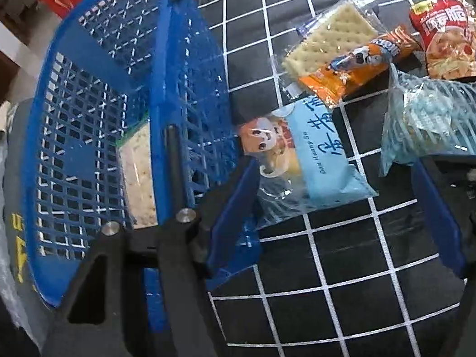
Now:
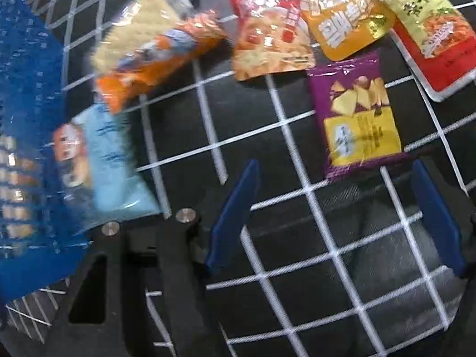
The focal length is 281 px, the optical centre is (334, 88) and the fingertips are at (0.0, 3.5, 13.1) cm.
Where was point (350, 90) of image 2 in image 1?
out of view
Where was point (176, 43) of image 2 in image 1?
[384, 50]
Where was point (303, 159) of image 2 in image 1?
out of view
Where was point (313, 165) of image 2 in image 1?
out of view
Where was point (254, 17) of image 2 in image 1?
[441, 33]
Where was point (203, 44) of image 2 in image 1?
[402, 54]
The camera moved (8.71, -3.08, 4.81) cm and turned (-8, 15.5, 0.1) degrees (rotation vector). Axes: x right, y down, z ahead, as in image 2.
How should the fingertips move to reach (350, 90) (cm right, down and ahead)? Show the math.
Match in image 1: out of view, so can't triangulate
Depth: about 19.5 cm
Right of the camera = (x - centre x) * depth / focal length = (350 - 334) * 19.5 / 281 = 1.1 cm
Down from the camera = (y - centre y) * depth / focal length = (90 - 88) * 19.5 / 281 = 0.1 cm
From the fingertips = (right, down, depth) - fingertips = (1.1, 0.1, 19.5) - (0.0, 3.5, 13.1) = (1.1, -3.4, 6.4) cm
Between the fingers? no
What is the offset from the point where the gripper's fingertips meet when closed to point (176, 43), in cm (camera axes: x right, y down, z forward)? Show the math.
Match in image 1: (384, 50)
Lens distortion: too large to triangulate
Depth: about 16.9 cm
Right of the camera: about -10.8 cm
Down from the camera: about -3.1 cm
From the fingertips = (right, down, depth) - fingertips = (-10.8, -3.1, 16.9) - (0.0, 3.5, 13.1) = (-10.8, -6.6, 3.8) cm
Between the fingers? no
